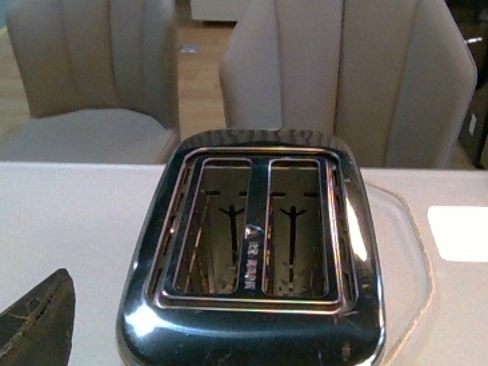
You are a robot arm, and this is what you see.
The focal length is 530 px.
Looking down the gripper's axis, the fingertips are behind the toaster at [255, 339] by 12.4 centimeters.
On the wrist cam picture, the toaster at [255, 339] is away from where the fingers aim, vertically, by 14.8 centimeters down.
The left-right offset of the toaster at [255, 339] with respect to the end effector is 0.5 centimeters left.
